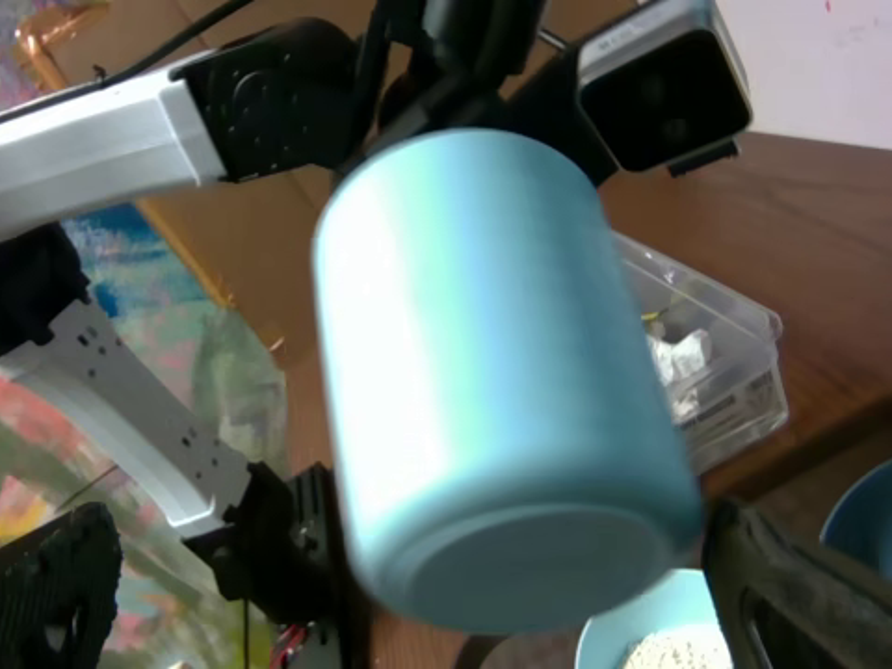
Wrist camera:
Getting the fingertips onto the light blue cup at (517, 484) requires moving 0.017 metres right, 0.016 metres up and 0.003 metres back.
